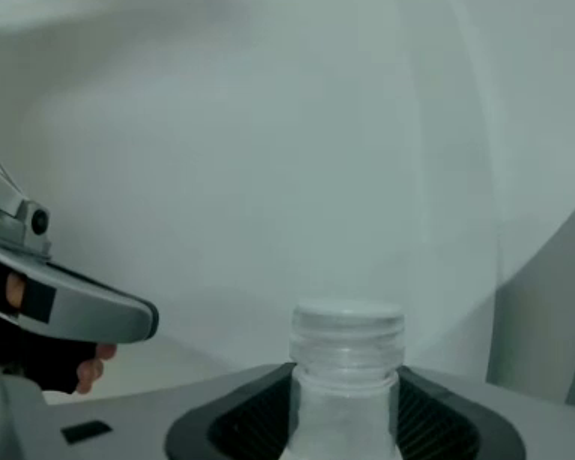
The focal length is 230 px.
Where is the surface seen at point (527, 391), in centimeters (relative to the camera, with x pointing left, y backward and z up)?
(-48.1, -22.2, -33.2)

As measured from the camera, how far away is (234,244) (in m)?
0.300

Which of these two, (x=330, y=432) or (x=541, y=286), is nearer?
(x=330, y=432)

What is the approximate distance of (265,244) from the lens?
1.027 ft

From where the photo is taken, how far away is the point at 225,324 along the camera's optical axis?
0.942ft

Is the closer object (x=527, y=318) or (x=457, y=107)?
(x=527, y=318)

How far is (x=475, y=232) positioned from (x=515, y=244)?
0.093 m

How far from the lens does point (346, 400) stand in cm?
6.5

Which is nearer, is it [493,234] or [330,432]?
[330,432]

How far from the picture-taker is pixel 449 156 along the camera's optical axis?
37.7 centimetres

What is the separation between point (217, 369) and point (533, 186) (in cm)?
61.1

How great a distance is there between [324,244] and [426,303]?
286 millimetres

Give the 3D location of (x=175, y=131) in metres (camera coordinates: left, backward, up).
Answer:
(0.145, -0.282, 0.126)

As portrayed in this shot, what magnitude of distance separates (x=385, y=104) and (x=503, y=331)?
53.7 cm

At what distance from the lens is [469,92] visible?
33.2cm

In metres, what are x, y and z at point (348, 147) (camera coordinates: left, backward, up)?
(-0.098, -0.369, 0.142)

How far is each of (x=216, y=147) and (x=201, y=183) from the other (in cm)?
5.1

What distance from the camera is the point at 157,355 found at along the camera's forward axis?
0.838 ft

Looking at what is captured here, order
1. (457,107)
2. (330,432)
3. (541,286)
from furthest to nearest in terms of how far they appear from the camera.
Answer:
1. (457,107)
2. (541,286)
3. (330,432)

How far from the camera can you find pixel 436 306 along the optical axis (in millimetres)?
394

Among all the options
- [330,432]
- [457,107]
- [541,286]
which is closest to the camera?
[330,432]

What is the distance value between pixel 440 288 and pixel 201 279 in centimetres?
44.3

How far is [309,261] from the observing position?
33.4 cm
